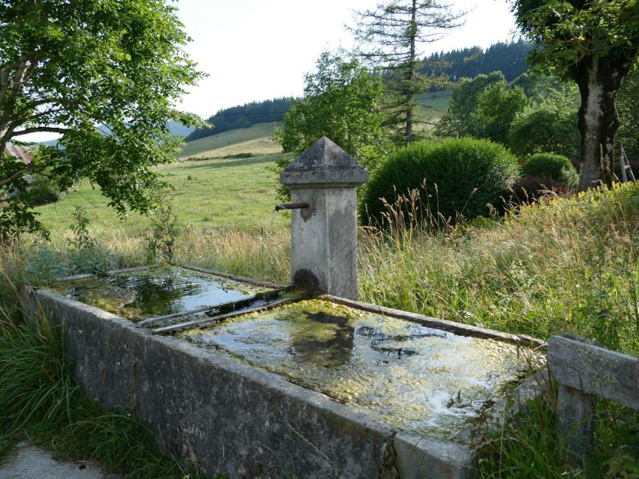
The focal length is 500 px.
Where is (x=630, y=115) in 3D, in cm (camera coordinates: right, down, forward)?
(1776, -709, 2879)

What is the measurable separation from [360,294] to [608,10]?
504cm

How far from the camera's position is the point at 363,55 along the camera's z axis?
969 inches

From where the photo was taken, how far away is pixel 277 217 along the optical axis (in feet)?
64.4

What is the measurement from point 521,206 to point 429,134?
19704 mm

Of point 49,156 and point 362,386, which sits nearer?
point 362,386

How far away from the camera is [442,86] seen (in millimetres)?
24854

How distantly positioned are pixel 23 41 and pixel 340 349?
23.7 ft

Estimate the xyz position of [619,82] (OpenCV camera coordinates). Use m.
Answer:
(6.85, -3.59, 11.51)

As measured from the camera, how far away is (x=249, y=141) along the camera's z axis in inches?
2437

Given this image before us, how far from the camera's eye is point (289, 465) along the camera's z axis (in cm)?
230

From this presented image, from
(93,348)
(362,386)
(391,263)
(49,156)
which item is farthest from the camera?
(49,156)

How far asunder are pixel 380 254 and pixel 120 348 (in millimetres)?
3223

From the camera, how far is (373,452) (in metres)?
2.00

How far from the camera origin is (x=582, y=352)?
1770 millimetres

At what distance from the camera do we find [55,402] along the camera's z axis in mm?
3707

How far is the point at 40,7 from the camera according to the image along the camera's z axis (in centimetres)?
732

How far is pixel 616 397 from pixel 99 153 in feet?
29.0

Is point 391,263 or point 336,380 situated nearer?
point 336,380

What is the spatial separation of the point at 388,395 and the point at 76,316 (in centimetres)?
270

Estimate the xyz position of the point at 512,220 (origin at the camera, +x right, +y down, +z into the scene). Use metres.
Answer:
(2.70, -0.27, 7.01)

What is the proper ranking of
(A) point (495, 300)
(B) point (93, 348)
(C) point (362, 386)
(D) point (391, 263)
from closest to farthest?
(C) point (362, 386), (B) point (93, 348), (A) point (495, 300), (D) point (391, 263)

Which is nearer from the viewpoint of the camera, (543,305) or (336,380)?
(336,380)
